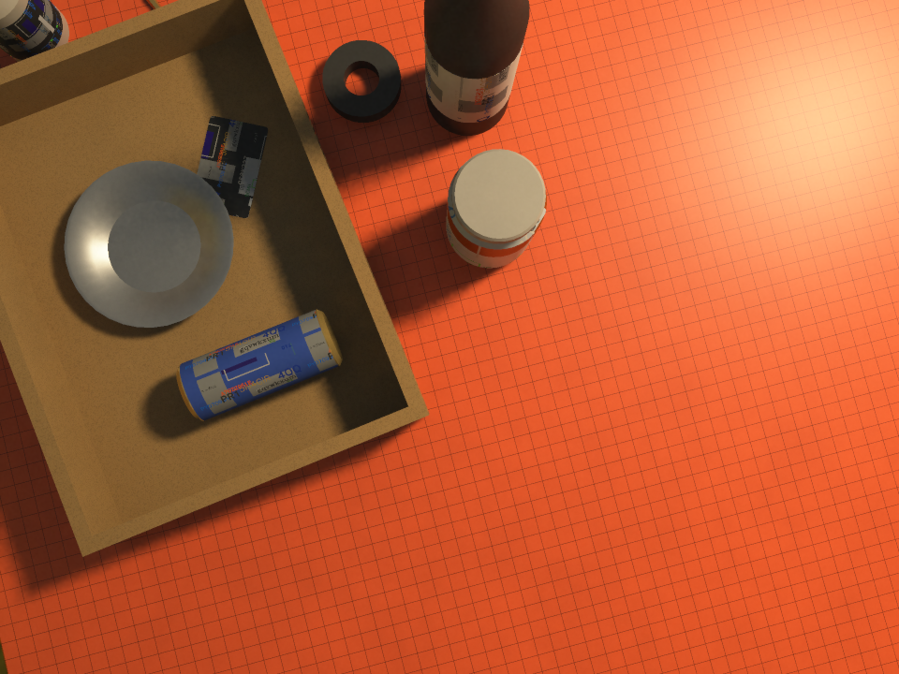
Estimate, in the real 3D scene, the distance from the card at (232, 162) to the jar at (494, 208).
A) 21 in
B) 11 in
B
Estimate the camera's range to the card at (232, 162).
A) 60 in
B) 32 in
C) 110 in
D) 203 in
B
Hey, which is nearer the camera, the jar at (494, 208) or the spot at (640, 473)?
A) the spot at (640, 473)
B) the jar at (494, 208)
B
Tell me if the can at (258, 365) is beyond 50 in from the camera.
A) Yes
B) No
B
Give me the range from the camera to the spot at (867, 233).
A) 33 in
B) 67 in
A
